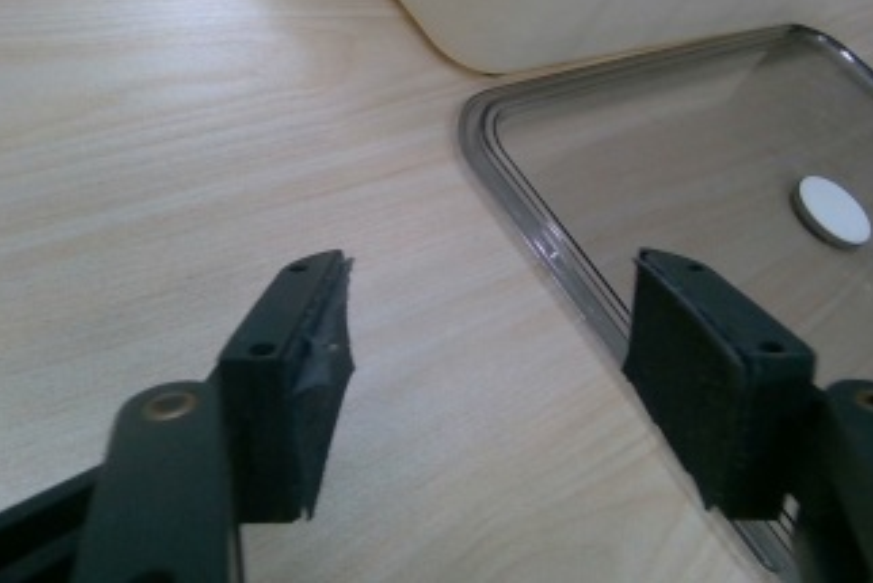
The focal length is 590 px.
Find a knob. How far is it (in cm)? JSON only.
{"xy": [833, 210], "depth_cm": 25.2}
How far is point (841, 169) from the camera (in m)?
0.29
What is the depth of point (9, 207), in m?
0.14
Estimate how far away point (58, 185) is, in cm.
15.0
